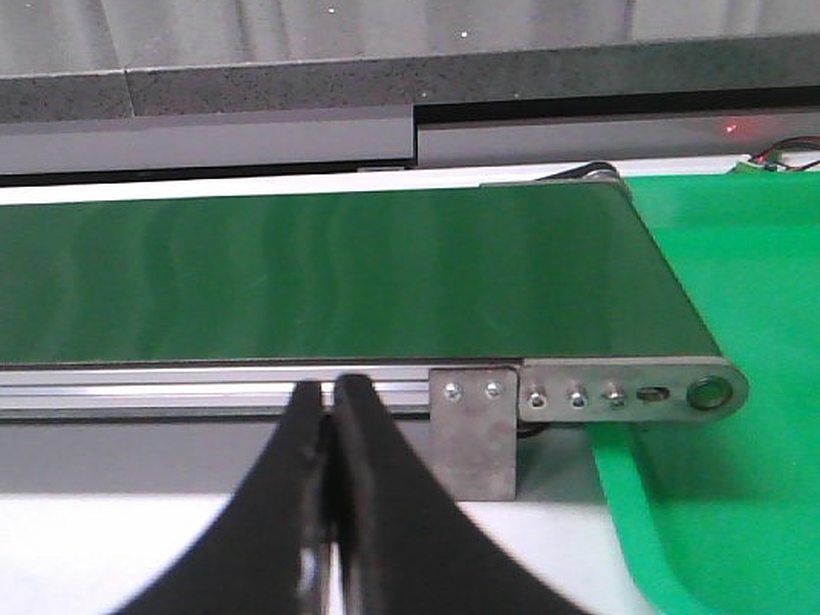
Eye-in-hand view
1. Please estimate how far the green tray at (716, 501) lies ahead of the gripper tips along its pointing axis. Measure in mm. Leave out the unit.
149
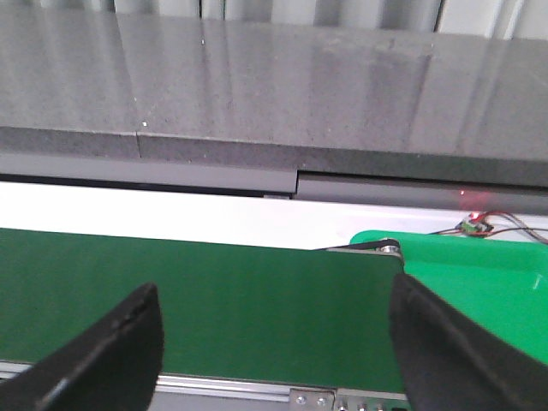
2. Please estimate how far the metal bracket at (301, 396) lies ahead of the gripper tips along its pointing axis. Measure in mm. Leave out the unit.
148
